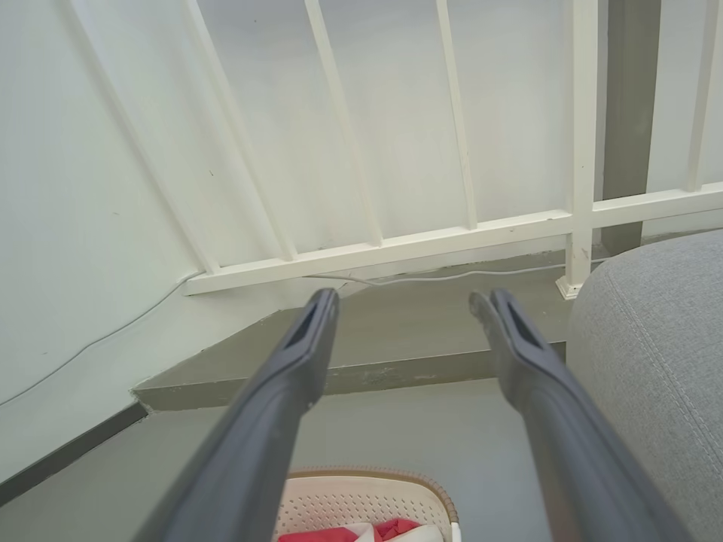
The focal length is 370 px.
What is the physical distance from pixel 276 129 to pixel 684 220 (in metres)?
0.984

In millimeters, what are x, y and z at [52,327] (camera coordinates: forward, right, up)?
(737, -592, -108)

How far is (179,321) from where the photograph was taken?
87.2 cm

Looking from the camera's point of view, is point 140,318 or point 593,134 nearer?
point 593,134

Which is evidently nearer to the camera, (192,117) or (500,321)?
(500,321)

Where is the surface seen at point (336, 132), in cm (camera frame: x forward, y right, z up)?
(86.2, -5.7, 32.3)

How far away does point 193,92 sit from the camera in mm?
766

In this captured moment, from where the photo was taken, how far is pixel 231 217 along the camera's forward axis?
34.33 inches

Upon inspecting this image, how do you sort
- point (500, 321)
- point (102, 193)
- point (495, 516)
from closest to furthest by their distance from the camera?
point (500, 321)
point (495, 516)
point (102, 193)

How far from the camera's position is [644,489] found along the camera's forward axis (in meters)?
0.050

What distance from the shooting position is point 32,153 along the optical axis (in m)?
0.656

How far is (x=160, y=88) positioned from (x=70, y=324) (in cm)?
49.5

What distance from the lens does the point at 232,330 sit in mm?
952

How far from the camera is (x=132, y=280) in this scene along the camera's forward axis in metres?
0.794

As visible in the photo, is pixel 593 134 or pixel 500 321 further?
pixel 593 134

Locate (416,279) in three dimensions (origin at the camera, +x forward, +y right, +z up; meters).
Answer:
(0.935, 0.144, -0.022)

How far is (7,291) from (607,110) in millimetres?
1256

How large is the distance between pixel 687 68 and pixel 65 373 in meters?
1.374

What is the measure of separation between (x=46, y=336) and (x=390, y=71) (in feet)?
2.880

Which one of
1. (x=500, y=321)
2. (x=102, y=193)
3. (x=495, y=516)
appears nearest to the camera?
(x=500, y=321)

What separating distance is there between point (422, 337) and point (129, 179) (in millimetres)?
653

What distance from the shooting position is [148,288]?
2.677ft

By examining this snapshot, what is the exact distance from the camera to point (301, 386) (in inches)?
3.26
